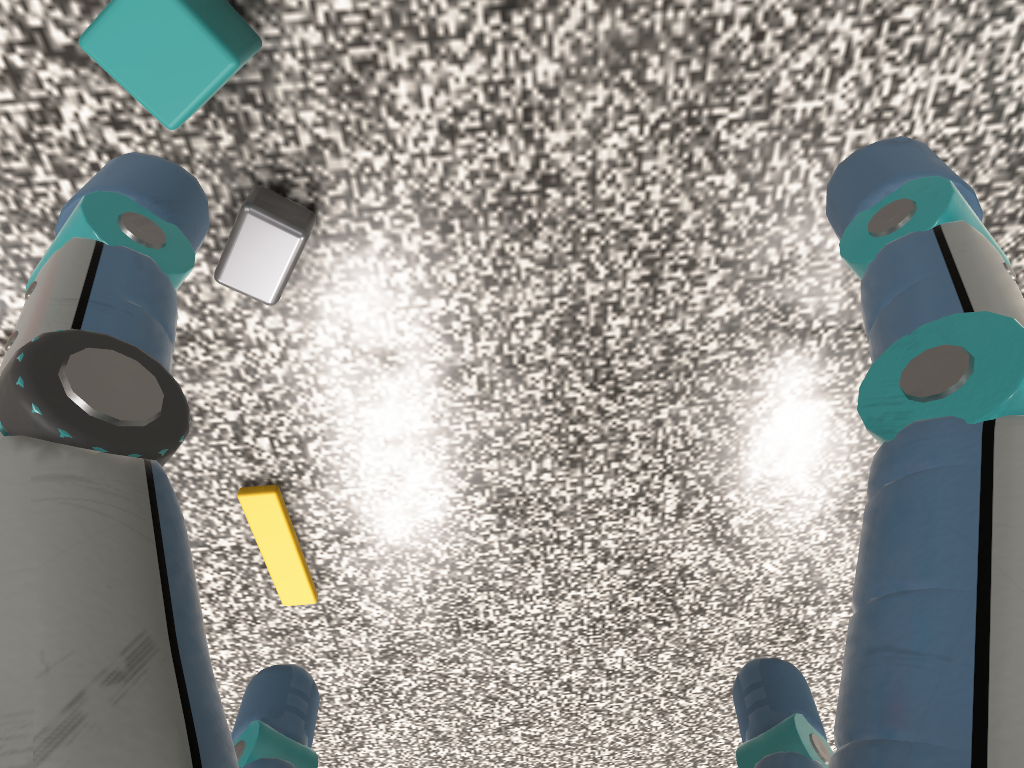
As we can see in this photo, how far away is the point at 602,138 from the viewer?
0.308 m

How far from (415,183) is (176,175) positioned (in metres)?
0.230

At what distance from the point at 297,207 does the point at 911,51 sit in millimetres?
274

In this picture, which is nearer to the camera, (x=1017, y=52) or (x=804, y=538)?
(x=1017, y=52)

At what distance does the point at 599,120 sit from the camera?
0.996ft

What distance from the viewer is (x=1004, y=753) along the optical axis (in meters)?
0.040

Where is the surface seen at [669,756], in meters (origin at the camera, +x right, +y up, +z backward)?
(0.149, -0.353, -0.658)

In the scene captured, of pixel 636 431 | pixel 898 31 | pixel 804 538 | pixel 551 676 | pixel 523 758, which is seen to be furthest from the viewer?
pixel 523 758

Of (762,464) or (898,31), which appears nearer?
(898,31)

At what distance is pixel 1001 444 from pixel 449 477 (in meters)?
0.385

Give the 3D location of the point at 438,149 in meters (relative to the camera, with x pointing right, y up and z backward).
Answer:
(-0.033, 0.104, -0.307)

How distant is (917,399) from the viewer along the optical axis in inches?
2.37

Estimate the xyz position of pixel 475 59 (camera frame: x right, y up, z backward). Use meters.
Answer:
(-0.015, 0.134, -0.286)

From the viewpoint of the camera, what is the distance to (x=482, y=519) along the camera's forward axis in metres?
0.450

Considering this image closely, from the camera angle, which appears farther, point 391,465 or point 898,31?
point 391,465

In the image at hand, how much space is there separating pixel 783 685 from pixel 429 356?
26.5 cm

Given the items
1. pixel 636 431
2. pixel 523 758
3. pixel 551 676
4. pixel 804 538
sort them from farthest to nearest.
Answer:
pixel 523 758
pixel 551 676
pixel 804 538
pixel 636 431

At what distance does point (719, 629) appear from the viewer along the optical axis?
0.538m

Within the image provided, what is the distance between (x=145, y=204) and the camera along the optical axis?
0.085 m

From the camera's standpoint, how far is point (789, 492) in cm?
45.1

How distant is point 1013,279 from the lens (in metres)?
0.071

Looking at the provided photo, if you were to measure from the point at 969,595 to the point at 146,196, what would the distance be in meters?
0.093

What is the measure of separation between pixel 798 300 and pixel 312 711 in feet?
1.029
